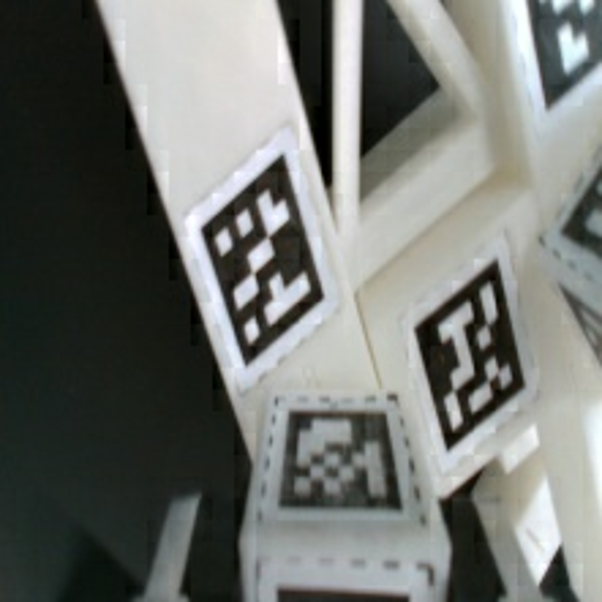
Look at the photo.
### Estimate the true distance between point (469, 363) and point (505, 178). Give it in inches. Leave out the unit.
1

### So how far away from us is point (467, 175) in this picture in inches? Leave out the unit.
4

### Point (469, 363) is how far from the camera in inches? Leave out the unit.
4

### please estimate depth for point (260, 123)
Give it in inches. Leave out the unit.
3

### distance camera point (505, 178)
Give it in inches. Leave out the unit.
4

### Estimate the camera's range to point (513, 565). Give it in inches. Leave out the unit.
3

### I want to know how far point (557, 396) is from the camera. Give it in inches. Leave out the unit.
4

